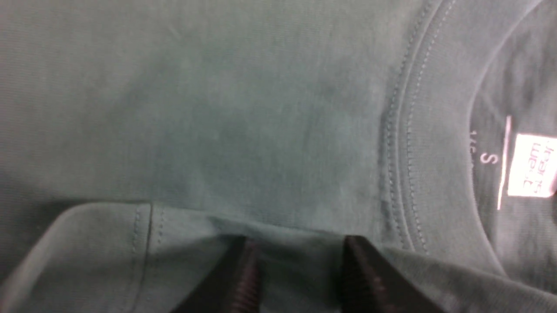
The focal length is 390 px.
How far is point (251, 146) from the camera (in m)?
0.12
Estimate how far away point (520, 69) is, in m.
0.13
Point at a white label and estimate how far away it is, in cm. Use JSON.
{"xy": [531, 165], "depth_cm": 13.0}
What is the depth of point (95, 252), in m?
0.11
